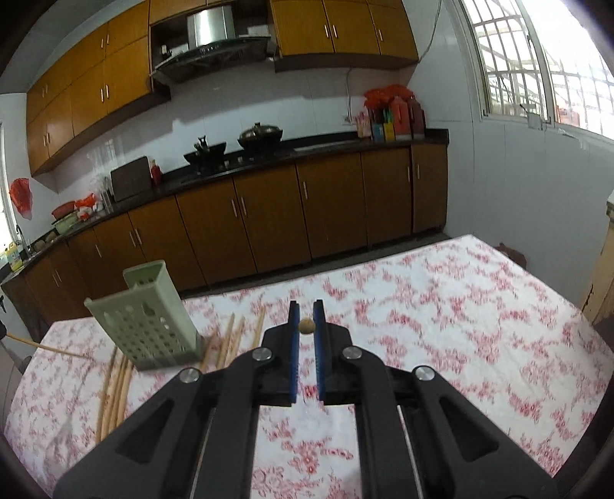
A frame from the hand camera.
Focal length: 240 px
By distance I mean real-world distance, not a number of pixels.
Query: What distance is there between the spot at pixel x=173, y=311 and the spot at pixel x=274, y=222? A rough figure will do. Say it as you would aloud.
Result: One hundred twenty-three centimetres
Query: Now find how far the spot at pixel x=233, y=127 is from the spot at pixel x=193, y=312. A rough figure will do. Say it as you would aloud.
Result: One hundred seventy centimetres
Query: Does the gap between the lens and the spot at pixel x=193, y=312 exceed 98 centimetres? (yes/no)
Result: No
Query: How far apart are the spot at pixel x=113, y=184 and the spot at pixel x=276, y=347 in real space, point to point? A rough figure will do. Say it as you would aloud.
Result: Two hundred thirty centimetres
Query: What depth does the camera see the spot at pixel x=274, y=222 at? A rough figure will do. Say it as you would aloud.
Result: One hundred forty-six centimetres
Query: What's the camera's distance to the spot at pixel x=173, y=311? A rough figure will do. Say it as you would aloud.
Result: Twenty-six centimetres
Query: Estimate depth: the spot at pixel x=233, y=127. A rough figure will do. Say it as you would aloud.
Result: One hundred sixty-four centimetres
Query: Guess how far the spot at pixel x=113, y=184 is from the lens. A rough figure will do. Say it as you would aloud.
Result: One hundred fifty-one centimetres
